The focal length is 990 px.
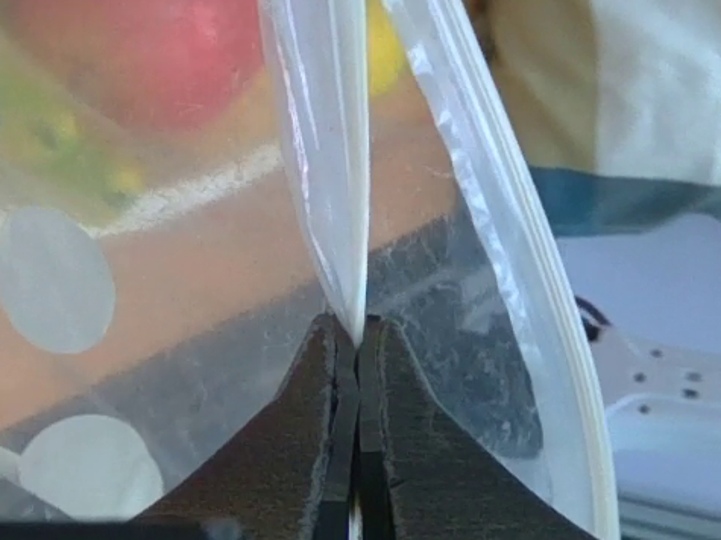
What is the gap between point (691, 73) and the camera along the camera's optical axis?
657 mm

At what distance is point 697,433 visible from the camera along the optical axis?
0.536 meters

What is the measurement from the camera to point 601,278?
0.877 metres

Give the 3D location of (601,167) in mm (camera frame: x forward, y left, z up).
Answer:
(706, -174, 74)

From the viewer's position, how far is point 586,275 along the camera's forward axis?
884mm

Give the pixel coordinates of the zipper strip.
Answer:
(317, 38)

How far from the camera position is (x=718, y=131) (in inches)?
26.17

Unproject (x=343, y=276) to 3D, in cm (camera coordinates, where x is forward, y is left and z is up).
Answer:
(13.8, 0.2, -0.1)

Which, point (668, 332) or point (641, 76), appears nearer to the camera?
point (641, 76)

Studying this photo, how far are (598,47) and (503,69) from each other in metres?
0.076

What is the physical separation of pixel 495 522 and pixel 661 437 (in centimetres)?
54.8

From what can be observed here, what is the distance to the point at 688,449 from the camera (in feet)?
1.800

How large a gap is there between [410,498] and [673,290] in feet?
2.672

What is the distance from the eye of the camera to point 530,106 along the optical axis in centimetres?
71.3

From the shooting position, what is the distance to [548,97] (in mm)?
703

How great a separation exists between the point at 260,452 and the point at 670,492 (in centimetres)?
88.7
